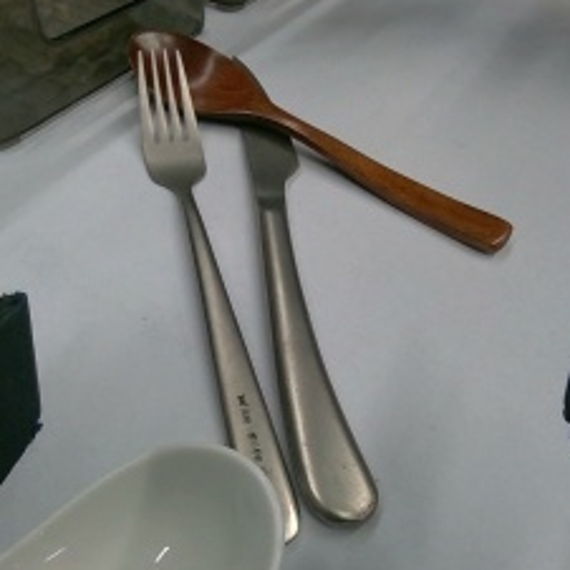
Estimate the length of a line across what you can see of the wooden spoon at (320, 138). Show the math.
Physical span ≈ 18.0 cm
Edges: (129, 43), (510, 233)
Apparent span = √((510 − 129)² + (233 − 43)²) = 426 px
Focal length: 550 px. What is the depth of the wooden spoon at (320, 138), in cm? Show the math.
Depth = focal length × physical span / apparent span = 550 × 18.0 / 426 = 23.2 cm
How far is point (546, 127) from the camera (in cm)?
26.4
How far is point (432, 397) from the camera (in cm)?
15.9
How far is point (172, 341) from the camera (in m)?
0.165
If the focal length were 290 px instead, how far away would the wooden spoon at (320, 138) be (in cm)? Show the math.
Depth = focal length × physical span / apparent span = 290 × 18.0 / 426 = 12.3 cm
